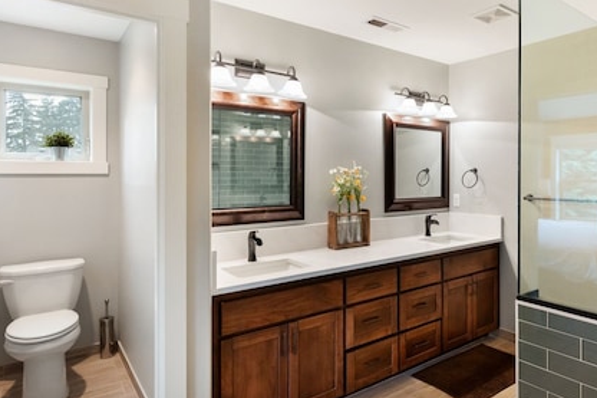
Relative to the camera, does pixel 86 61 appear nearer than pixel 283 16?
No

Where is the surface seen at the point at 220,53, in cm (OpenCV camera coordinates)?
(-47, -93, 255)

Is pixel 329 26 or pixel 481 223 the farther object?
pixel 481 223

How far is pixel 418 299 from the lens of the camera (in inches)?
107

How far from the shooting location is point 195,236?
6.36ft

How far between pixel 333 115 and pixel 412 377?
201 centimetres

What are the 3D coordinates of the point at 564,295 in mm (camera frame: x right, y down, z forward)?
(1066, 386, 1427)

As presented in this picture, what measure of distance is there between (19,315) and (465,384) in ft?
10.0

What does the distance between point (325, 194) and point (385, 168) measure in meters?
0.66

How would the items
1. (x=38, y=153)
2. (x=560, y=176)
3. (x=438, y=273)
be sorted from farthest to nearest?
(x=38, y=153) > (x=438, y=273) > (x=560, y=176)

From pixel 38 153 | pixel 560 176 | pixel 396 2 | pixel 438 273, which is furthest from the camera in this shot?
pixel 38 153

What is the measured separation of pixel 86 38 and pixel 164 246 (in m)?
2.37

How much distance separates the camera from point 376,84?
324 cm

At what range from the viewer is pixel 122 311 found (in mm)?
3372

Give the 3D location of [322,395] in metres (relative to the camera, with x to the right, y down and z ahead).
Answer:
(0.16, 1.15, 2.37)

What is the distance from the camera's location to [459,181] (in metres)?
3.59

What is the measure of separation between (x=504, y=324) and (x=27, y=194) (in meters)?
3.96

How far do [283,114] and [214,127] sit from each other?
0.50 meters

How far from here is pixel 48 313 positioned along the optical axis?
2.95 meters

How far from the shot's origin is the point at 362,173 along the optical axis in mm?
3167

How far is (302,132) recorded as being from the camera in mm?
2878

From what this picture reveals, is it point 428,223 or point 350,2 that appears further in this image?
point 428,223

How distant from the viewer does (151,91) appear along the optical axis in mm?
2299
